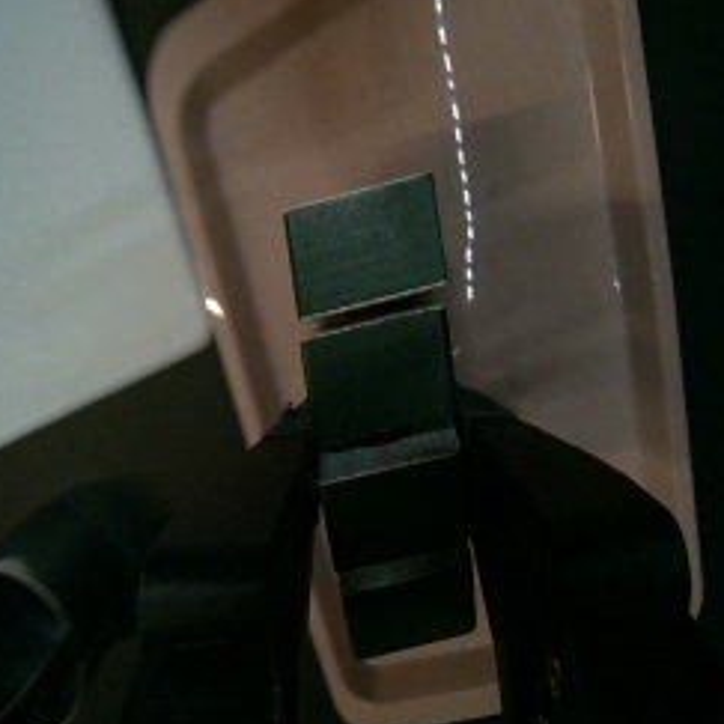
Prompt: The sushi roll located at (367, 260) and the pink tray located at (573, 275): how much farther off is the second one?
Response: 7.3 centimetres

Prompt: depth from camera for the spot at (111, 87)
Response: 16.3 centimetres

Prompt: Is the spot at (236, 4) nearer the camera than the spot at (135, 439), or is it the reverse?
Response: the spot at (236, 4)

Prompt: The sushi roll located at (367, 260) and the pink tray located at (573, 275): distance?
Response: 10.6 centimetres

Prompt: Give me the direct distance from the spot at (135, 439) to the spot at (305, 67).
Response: 12.7 centimetres

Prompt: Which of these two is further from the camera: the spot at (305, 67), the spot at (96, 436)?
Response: the spot at (96, 436)

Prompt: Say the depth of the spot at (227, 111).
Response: 16.3 centimetres

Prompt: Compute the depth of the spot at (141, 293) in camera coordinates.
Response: 17.7 centimetres

